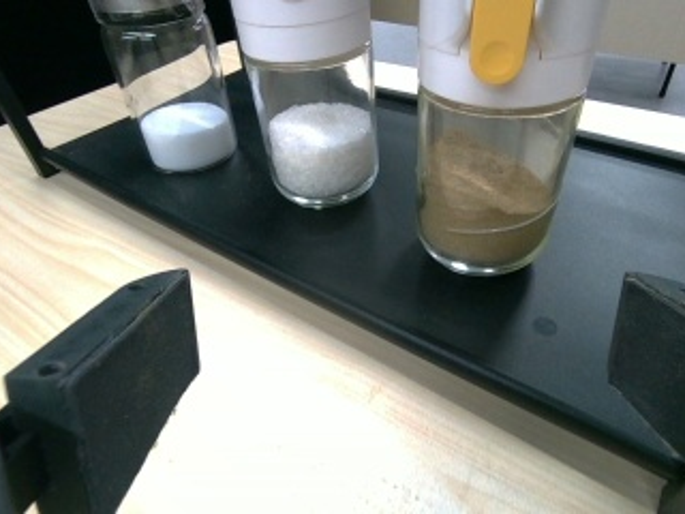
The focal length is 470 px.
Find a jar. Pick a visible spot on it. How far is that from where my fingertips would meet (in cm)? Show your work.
Where the fingertips would meet: at (395, 284), depth ≈ 11.2 cm
Jar: at (157, 31), depth ≈ 23.6 cm
Forward = object depth − fingertip depth = 23.6 − 11.2 = 12.4 cm
Right of the fingertips ≈ -11.2 cm
Down from the fingertips ≈ -12.2 cm
Distance = √(forward² + right² + down²) = √(12.4² + (-11.2)² + (-12.2)²) = 20.7 cm
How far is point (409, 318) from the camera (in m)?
0.193
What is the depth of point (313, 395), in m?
0.180
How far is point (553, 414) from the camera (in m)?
0.154
